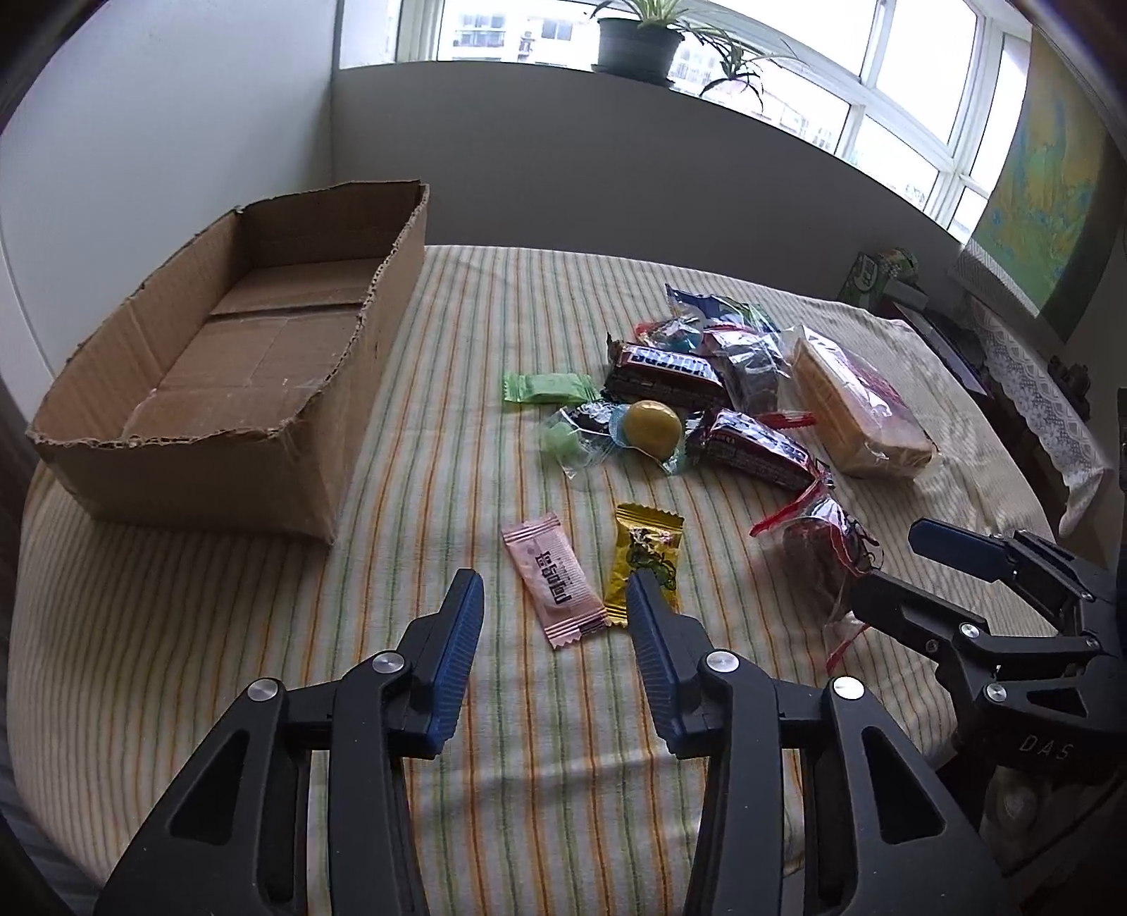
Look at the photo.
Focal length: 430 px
Prompt: In terms of the image's left and right, which way does the pink sachet at (569, 609) go to reach the brown cardboard box at (217, 402)?
a: left
b: right
Response: a: left

Prompt: Which direction, right or left, gets the brown cardboard box at (217, 402) over to the yellow sachet at (647, 542)?
a: left
b: right
Response: b: right

Prompt: Is the pink sachet at (569, 609) too wide for the jaws at an opening of 5 centimeters?
a: Yes
b: No
Response: b: No

Prompt: Looking at the frame, which way is the brown cardboard box at (217, 402) from the pink sachet at (569, 609), up or down?
a: up
b: down
Response: a: up

